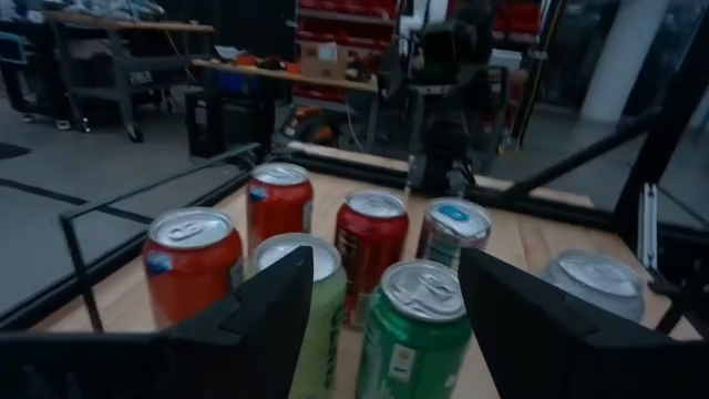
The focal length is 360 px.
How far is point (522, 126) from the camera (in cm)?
341.2
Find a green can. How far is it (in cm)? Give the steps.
Pixel: (417, 328)
Endpoints: (366, 325), (469, 340)
Size in the image = sqrt((469 - 366)**2 + (340 - 325)**2) = 104 px
True size ~ 5.9 cm
Depth = focal length * true size / size in the image = 360 * 5.9 / 104 = 20.4 cm
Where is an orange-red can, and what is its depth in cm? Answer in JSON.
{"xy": [193, 259], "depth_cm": 23.0}
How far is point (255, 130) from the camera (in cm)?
280.1
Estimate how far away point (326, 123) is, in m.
2.46
